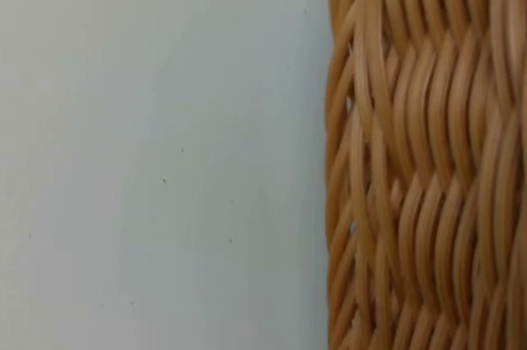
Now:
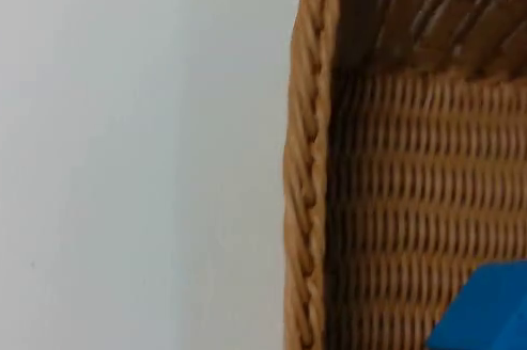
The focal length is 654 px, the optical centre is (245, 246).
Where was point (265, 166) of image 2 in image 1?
out of view
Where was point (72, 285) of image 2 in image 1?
out of view
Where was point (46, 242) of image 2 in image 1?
out of view
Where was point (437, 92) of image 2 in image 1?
out of view
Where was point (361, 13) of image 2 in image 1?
out of view
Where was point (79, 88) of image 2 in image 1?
out of view
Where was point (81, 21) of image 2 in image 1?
out of view
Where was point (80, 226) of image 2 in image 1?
out of view
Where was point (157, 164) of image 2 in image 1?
out of view
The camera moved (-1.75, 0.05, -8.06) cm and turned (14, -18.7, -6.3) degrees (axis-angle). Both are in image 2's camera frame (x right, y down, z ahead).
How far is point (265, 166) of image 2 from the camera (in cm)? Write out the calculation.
Same point in image 1: out of view, so can't triangulate
Depth by eye ≈ 31.6 cm
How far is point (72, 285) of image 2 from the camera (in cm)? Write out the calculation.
Same point in image 1: out of view, so can't triangulate
Depth by eye ≈ 29.1 cm
